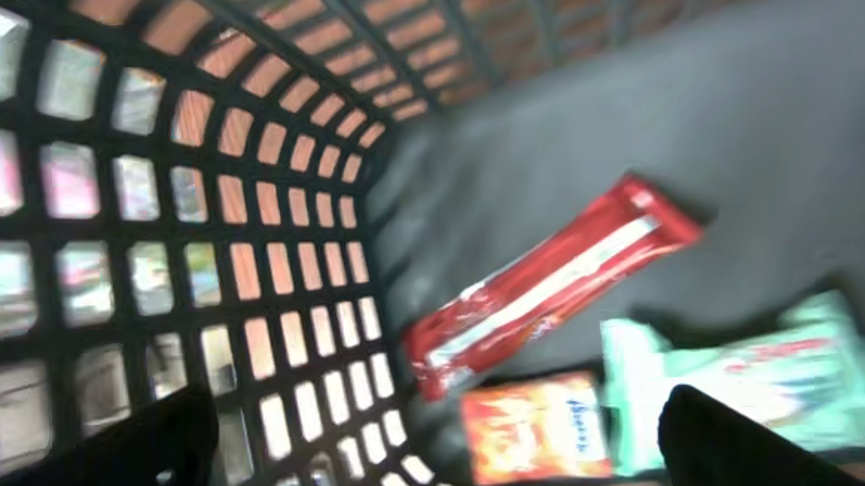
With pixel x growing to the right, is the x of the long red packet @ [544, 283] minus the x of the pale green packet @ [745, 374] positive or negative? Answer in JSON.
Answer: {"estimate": "negative"}
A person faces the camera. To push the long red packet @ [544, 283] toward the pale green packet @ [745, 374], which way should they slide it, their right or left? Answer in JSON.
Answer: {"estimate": "left"}
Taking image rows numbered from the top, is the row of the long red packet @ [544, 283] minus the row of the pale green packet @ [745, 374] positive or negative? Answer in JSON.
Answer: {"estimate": "negative"}
